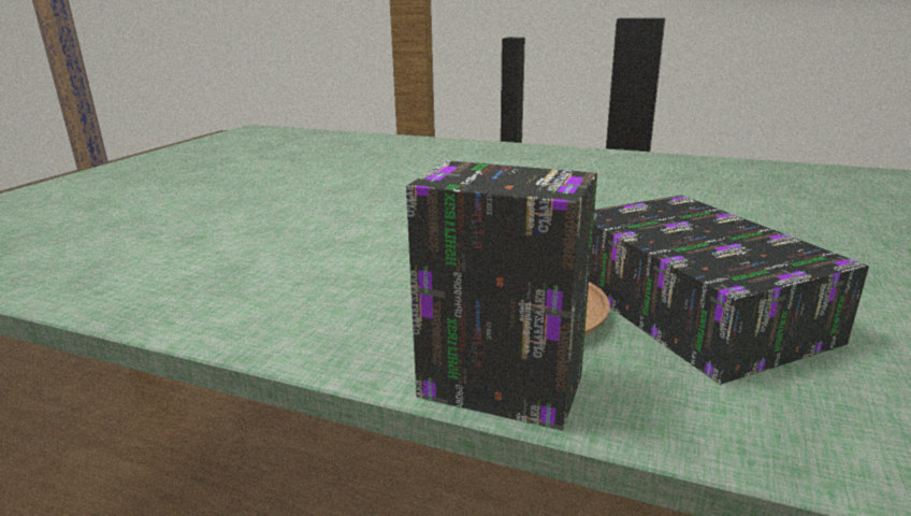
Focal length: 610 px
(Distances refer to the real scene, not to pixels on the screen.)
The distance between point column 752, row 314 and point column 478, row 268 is 22.0 centimeters.
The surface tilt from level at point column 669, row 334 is 90°.
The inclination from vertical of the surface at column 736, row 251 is 90°.
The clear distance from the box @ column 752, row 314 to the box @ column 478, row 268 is 9.2 centimeters.
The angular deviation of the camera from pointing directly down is 67°.
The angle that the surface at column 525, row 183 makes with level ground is 0°.
